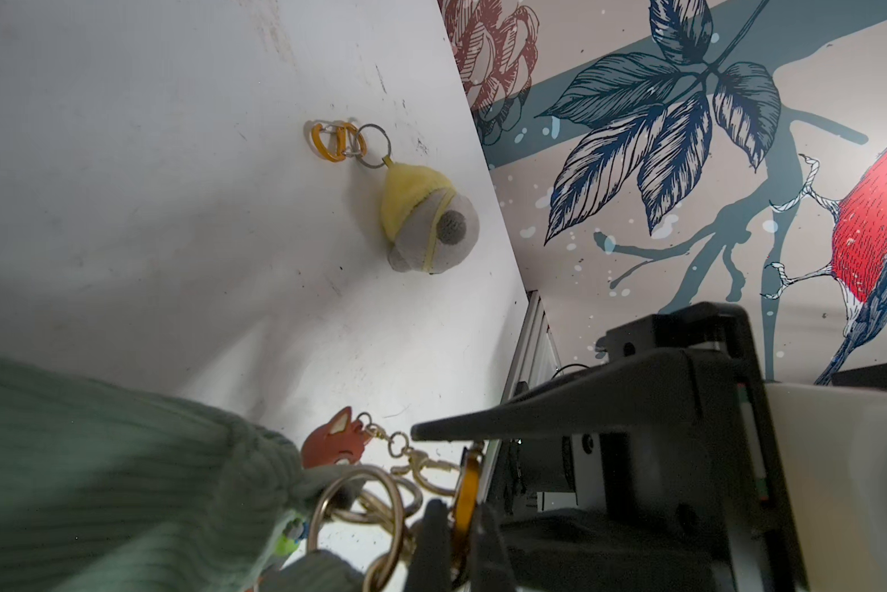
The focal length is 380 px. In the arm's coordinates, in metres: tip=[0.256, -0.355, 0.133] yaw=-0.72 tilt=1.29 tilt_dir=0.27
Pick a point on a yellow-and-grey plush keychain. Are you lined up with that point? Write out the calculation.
Yellow-and-grey plush keychain: at (428, 218)
Going straight down, the gripper lands at: (182, 516)
Error right in the picture ~ 0.083 m
Error up in the picture ~ 0.168 m
Picture right, in the arm's axes = (cos(yaw), sin(yaw)) = (cos(-0.72), sin(-0.72)) = (0.752, -0.659)
Picture up, in the arm's axes = (-sin(yaw), cos(yaw)) = (0.659, 0.752)
Move = error right * picture right + error up * picture up = 0.083 * (0.752, -0.659) + 0.168 * (0.659, 0.752) = (0.173, 0.072) m
Goal = tip + move = (0.256, -0.355) + (0.173, 0.072) = (0.429, -0.283) m
Length of the move = sqrt(0.173**2 + 0.072**2) = 0.187 m
Lined up (within 0.02 m)? 0.187 >= 0.02, so no
